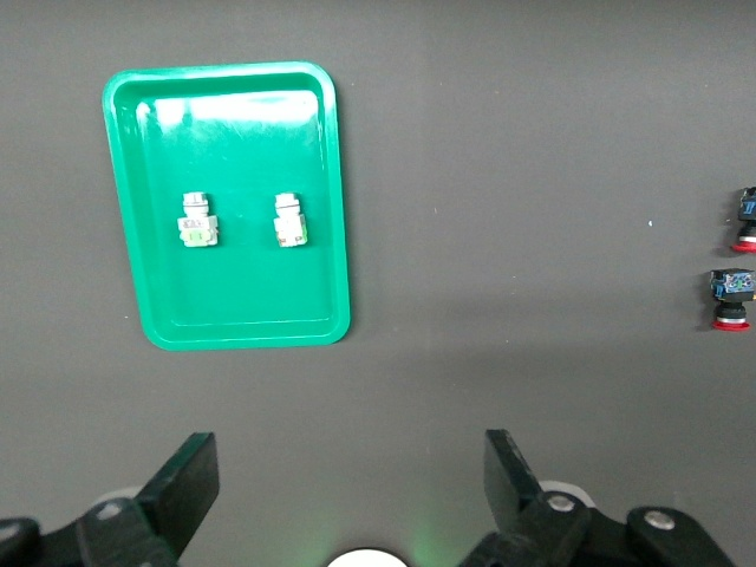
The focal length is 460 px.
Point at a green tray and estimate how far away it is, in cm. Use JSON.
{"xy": [242, 135], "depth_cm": 54.4}
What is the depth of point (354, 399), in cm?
62.5
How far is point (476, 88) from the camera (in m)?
0.53
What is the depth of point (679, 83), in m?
0.52
